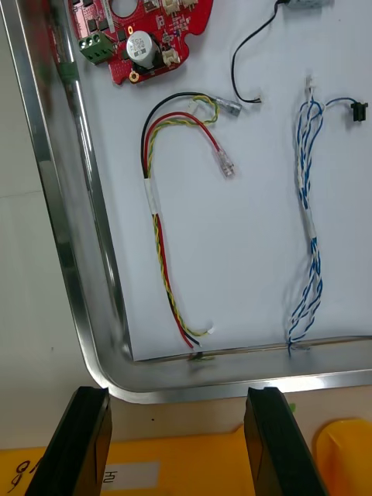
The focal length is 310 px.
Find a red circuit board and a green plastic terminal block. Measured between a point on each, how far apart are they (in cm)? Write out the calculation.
Red circuit board: at (167, 32), depth ~ 17.7 cm
Green plastic terminal block: at (97, 47), depth ~ 17.9 cm
Difference in the image plane ~ 4.2 cm
Depth difference = 17.9 - 17.7 = 0.2 cm
Distance = sqrt(difference in the image plane**2 + depth difference**2) = sqrt(4.2**2 + 0.2**2) = 4.2 cm
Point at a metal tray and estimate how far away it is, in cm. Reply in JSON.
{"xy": [53, 104], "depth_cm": 18.2}
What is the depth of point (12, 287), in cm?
23.4
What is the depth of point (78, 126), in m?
0.199
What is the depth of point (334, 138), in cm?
19.0
